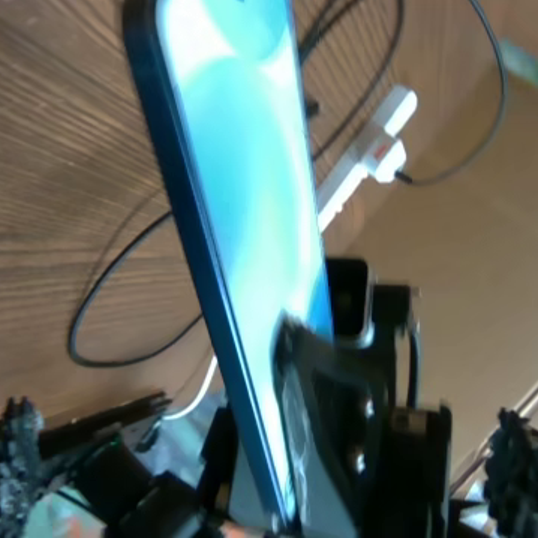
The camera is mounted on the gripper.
Prompt: What's the left-right and up-down distance between where the gripper is pointing and the phone seen at (210, 45)? Measure in millimetres.
Response: Left 11 mm and up 70 mm.

Prompt: find the forward offset of the phone seen at (210, 45) from the fingertips along the approach axis
Measure in millimetres.
Response: 32 mm.

